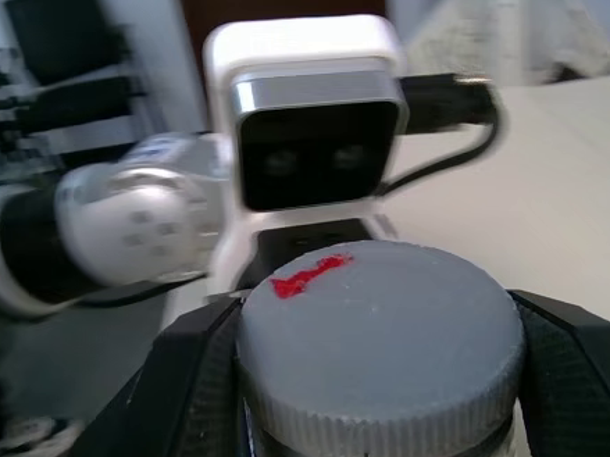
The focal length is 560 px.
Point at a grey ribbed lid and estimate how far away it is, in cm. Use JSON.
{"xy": [385, 364], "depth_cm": 8.4}
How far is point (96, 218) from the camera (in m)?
0.242
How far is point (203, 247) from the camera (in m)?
0.252
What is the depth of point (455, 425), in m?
0.078
